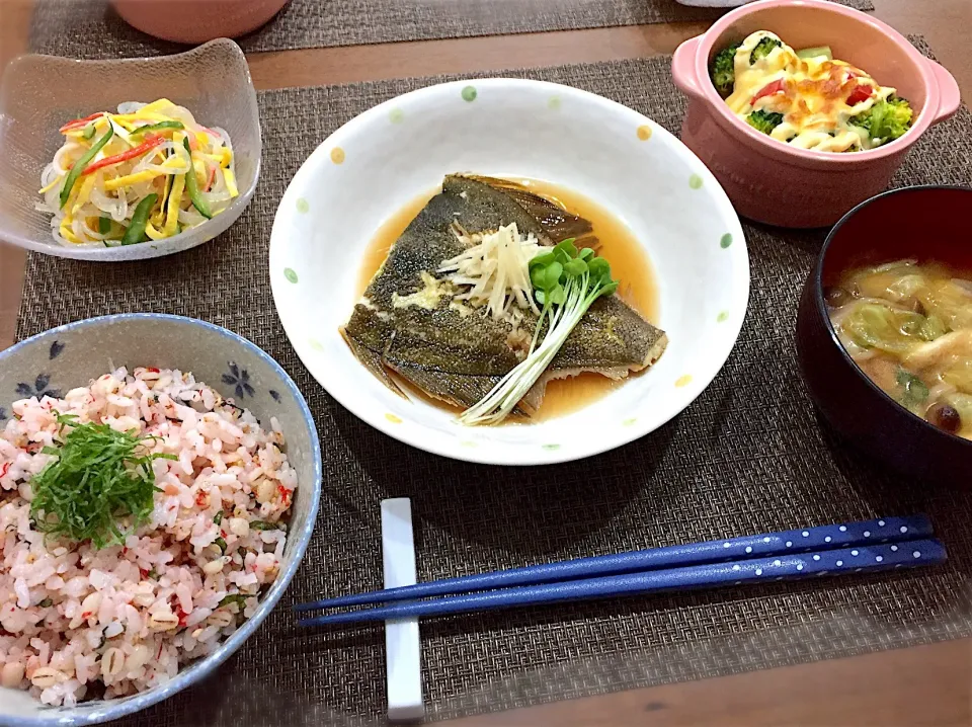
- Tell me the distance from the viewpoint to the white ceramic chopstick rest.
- ~295 mm
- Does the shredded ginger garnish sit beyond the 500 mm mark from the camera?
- no
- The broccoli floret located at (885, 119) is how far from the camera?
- ~362 mm
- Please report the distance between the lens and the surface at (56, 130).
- ~392 mm
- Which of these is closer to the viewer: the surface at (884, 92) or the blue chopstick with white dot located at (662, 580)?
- the blue chopstick with white dot located at (662, 580)
